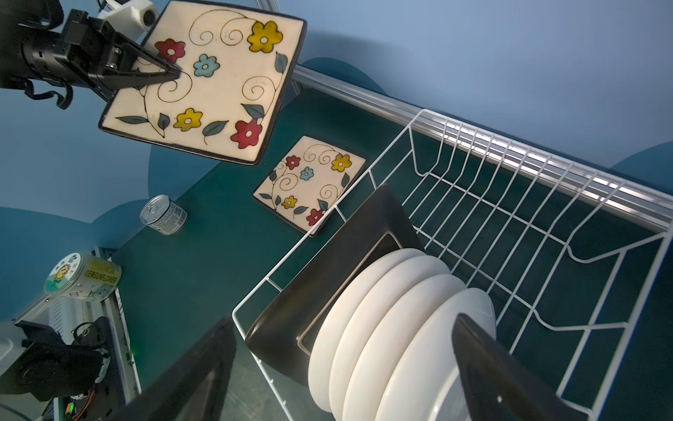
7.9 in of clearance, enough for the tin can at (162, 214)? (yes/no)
Yes
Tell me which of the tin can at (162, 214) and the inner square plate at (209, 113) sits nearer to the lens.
The inner square plate
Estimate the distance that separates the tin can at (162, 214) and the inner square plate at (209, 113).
15.6 in
